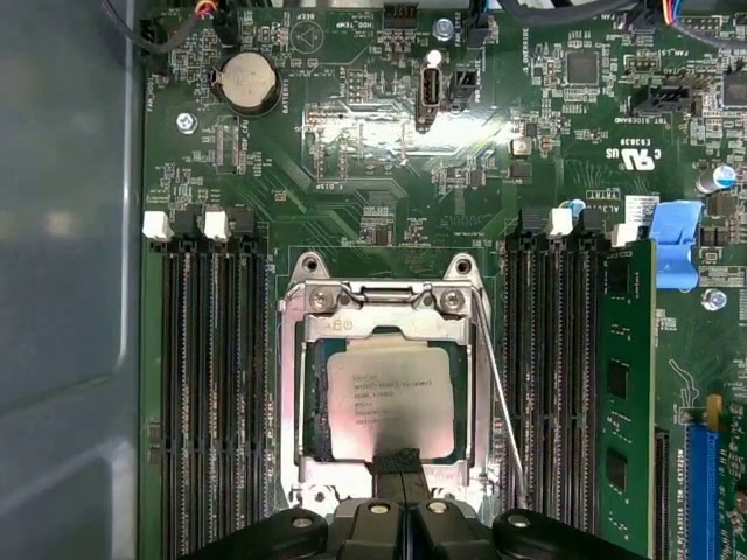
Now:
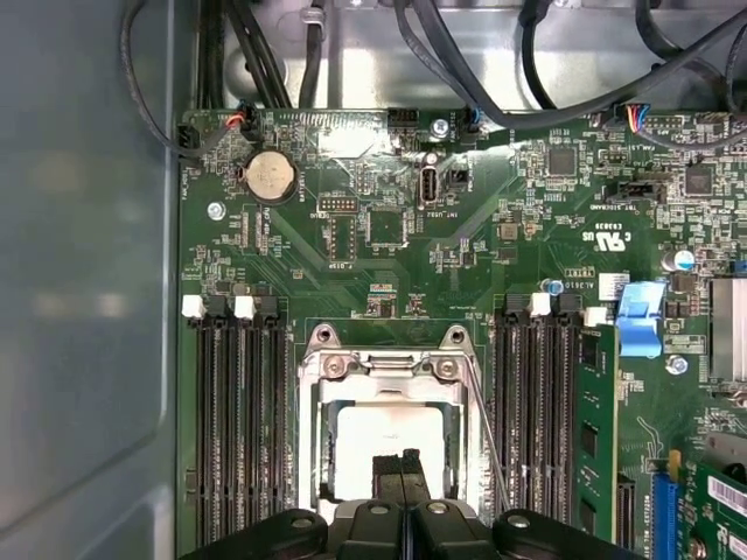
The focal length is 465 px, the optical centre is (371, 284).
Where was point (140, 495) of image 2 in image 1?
[93, 444]
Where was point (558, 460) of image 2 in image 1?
[580, 408]
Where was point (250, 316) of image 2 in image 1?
[223, 237]
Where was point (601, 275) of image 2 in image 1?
[627, 198]
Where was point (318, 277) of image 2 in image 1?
[303, 199]
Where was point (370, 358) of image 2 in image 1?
[363, 290]
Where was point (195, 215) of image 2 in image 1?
[162, 128]
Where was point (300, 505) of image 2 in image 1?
[284, 466]
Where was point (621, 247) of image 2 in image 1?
[650, 166]
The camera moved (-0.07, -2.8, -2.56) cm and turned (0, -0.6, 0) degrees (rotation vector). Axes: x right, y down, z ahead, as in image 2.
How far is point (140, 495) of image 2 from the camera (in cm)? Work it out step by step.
Same point in image 1: (93, 444)
Lens distortion: small
With the camera's turn undone = (93, 444) rotated by (0, 0.6, 0) degrees = (100, 443)
Disparity in y = 443 - 495 = -52 px
Pixels from centre = 443 - 284 = 159 px
Depth = (focal length * move down - pixels from centre * move ahead) / disparity = (465 * (-2.8) - 159 * (-2.56)) / (-52) = (-1302 - (-407.04)) / (-52) = -894.96 / (-52) = 17.2 cm
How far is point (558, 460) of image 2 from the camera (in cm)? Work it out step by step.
Same point in image 1: (580, 408)
Lens distortion: small
With the camera's turn undone = (580, 408) rotated by (0, 0.6, 0) degrees = (586, 409)
Disparity in y = 409 - 460 = -51 px
Pixels from centre = 409 - 284 = 125 px
Depth = (focal length * move down - pixels from centre * move ahead) / disparity = (465 * (-2.8) - 125 * (-2.56)) / (-51) = (-1302 - (-320)) / (-51) = -982 / (-51) = 19.3 cm
